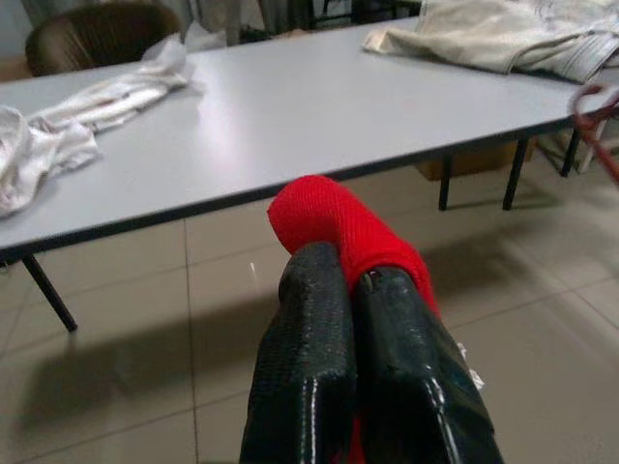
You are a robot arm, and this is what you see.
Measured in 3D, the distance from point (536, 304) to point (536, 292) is 4.4 centimeters.
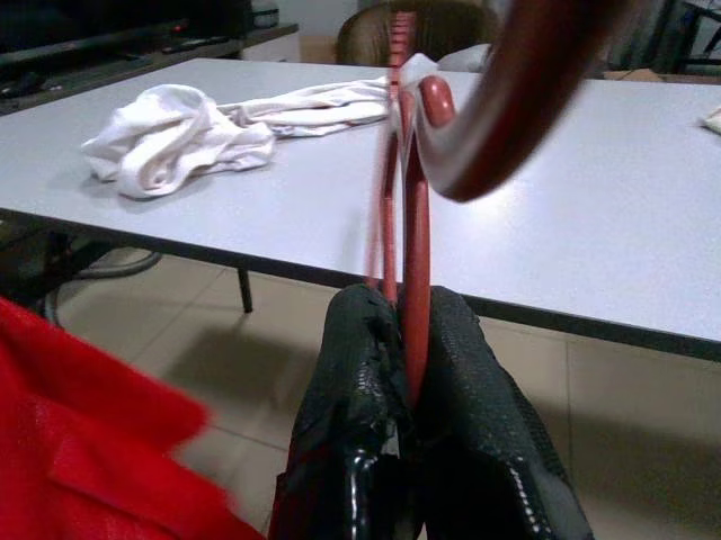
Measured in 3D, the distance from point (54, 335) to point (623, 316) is 34.3 centimeters.
